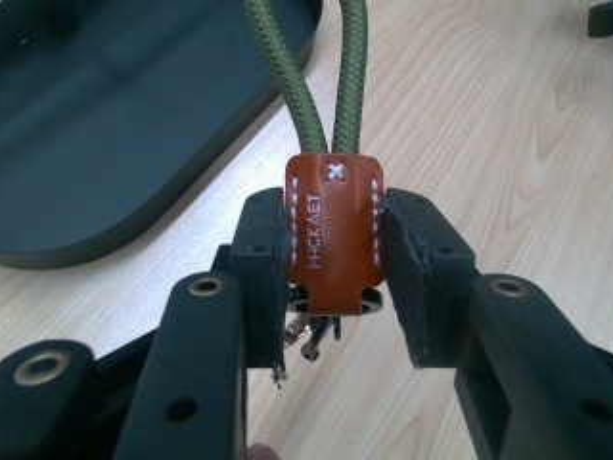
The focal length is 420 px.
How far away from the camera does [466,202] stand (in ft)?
0.93

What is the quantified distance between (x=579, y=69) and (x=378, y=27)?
0.18m

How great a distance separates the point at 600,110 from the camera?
33.9cm

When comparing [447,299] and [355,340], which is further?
[355,340]

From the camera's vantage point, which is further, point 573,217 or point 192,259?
point 573,217

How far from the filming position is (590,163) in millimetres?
316

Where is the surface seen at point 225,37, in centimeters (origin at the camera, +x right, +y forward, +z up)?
(-5.9, 30.3, 14.0)

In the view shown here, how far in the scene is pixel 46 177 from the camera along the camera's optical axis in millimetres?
244

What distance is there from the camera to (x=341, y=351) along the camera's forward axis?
9.21 inches

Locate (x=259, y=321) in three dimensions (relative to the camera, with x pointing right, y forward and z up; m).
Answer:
(-0.009, 0.079, -0.017)

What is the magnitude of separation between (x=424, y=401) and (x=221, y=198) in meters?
0.17

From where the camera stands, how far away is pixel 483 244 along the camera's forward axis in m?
0.27

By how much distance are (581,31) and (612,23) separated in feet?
0.26

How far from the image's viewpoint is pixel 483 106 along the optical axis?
320 millimetres

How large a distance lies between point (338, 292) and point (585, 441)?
56 mm

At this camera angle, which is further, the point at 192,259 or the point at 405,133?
the point at 405,133

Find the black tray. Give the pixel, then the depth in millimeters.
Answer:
(46, 144), 251 millimeters

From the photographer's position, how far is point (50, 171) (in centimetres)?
24.5
